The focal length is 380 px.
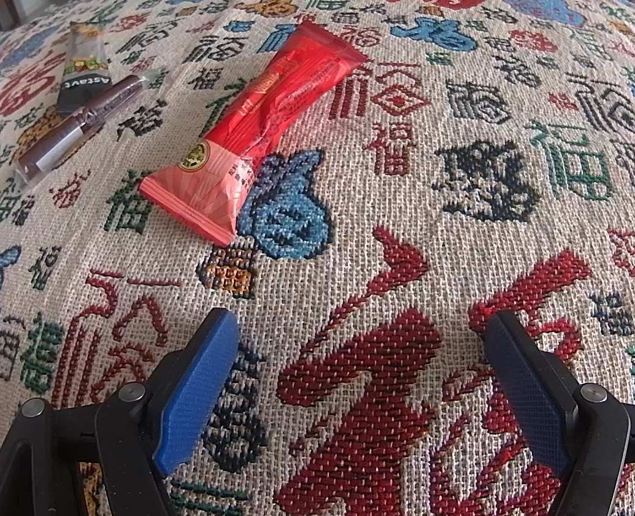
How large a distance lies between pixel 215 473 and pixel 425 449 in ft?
0.206

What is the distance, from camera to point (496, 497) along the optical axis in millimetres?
87

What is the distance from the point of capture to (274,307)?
0.128 meters

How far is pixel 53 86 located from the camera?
0.248 m

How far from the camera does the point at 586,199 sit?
0.137m

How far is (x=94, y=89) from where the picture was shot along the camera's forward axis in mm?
208

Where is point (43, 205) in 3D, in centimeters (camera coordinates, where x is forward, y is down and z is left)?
(16.8, -2.3, 15.2)

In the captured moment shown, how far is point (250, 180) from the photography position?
14.4cm

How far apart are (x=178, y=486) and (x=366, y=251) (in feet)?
0.342

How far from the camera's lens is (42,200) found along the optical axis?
17.1 centimetres

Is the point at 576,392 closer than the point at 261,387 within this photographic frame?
Yes

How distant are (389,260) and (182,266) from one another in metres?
0.077

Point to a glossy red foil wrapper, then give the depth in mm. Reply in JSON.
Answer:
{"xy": [265, 116], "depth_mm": 148}

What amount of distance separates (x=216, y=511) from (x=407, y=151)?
15.7cm

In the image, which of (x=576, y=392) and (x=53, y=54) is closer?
(x=576, y=392)

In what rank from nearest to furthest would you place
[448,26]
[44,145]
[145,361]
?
[145,361] → [44,145] → [448,26]

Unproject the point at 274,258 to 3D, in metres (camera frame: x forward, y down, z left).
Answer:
(0.138, 0.000, 0.016)

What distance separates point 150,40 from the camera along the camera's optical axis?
0.262 meters
